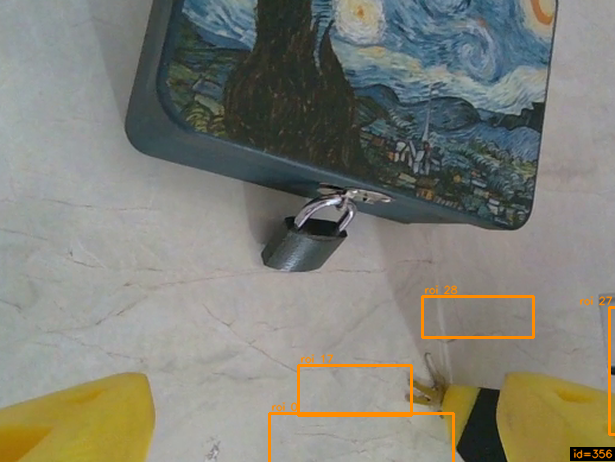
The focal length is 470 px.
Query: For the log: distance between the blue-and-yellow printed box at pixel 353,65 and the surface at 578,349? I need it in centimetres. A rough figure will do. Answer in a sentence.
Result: The distance is about 32 centimetres.
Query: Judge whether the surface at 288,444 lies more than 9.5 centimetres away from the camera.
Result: Yes.
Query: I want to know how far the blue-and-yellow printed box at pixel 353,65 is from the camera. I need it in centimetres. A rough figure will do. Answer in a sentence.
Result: Its depth is about 16 centimetres.
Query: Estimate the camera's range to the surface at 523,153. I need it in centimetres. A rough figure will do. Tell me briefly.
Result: Depth: 21 centimetres.
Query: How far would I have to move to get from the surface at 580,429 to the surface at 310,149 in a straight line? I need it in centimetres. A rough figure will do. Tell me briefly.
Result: Estimated: 11 centimetres.
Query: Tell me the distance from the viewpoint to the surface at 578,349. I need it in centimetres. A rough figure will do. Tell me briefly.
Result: Estimated at 36 centimetres.
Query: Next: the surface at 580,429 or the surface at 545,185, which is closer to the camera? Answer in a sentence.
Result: The surface at 580,429 is nearer the lens.
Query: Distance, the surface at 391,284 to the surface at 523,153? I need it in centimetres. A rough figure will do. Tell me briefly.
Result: Straight line: 10 centimetres.
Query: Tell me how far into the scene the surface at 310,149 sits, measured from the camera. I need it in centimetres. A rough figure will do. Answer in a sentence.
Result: I'd say 15 centimetres.
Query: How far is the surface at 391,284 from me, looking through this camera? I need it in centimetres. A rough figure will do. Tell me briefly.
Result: Depth: 27 centimetres.
